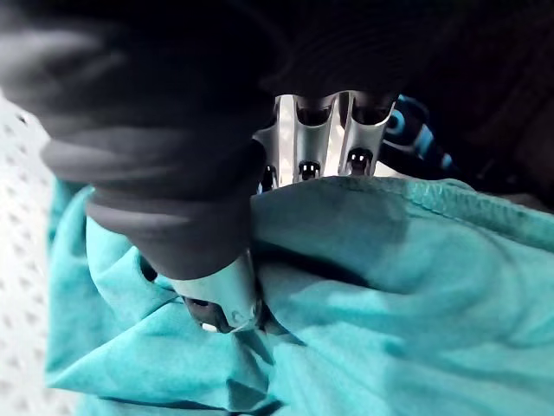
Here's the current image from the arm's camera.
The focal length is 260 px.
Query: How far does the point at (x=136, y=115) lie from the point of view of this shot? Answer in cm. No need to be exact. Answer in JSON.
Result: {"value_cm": 4}
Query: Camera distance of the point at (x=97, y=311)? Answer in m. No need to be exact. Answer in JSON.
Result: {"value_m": 0.12}
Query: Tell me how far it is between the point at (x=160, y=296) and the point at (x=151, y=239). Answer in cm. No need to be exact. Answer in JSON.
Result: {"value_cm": 7}
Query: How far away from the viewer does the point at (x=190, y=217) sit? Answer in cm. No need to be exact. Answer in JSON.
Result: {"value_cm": 6}
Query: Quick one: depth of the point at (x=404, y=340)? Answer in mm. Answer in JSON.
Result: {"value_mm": 89}
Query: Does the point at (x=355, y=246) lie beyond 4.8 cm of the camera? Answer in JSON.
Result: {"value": true}
